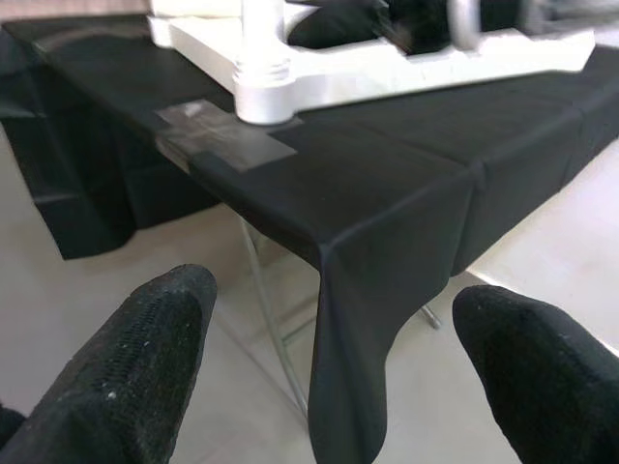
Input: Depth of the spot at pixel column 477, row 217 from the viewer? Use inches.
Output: 14.3 in
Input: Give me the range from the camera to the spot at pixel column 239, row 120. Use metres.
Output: 0.382 m
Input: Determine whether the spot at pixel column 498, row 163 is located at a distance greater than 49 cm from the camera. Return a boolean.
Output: false
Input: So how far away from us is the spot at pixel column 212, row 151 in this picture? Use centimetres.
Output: 33.4 cm
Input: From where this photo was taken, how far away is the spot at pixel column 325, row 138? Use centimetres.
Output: 35.6 cm
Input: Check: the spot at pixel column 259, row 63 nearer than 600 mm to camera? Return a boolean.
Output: true
